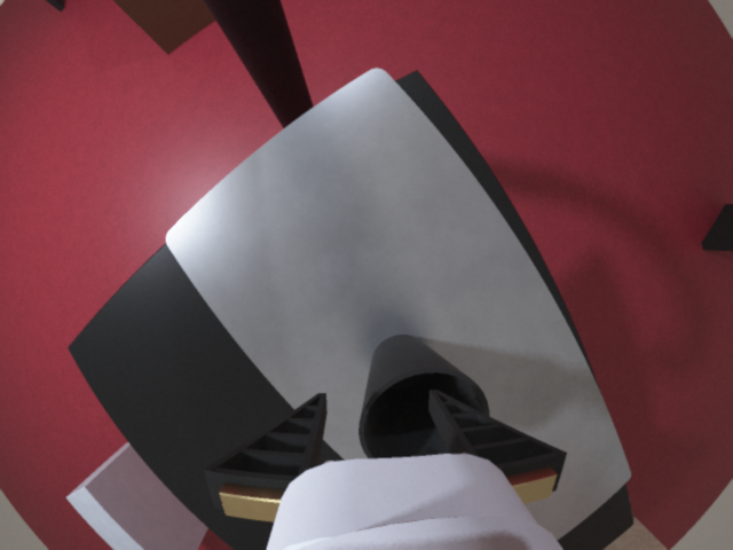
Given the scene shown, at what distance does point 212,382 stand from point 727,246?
2.314 m

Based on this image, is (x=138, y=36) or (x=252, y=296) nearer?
(x=252, y=296)

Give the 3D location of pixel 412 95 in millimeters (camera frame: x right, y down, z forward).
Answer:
(43, -164, 267)

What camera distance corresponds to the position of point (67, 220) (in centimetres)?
112.0

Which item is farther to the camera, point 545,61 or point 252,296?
point 545,61

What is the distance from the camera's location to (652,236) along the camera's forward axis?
3.946 ft

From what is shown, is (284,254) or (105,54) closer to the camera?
(284,254)

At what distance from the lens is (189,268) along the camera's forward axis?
273 mm

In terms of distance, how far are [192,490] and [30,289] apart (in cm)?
189.2

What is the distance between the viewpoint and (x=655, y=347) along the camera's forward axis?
125.3 centimetres

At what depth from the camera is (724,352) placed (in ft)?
4.245

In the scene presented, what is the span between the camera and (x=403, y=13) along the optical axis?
1.094 metres

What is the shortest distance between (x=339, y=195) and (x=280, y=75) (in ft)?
1.106

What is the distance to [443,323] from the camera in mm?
283

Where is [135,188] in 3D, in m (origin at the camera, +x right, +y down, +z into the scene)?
(-0.991, -0.371, 1.125)

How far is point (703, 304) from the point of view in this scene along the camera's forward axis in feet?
4.101

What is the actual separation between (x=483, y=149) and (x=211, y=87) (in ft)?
3.756
